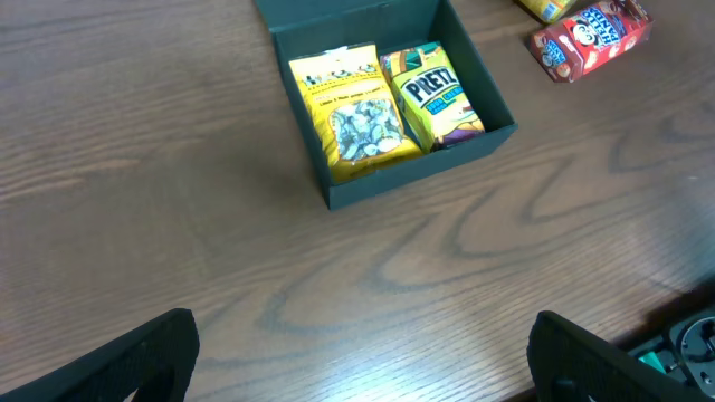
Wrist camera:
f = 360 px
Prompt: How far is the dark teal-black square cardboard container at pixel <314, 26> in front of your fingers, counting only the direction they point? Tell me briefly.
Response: Around 14.0 inches forward.

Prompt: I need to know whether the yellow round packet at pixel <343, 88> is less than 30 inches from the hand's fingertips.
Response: yes

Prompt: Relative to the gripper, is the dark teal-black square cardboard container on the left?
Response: yes

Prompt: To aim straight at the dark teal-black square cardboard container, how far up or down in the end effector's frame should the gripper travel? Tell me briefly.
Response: A correction of 2.8 inches up.

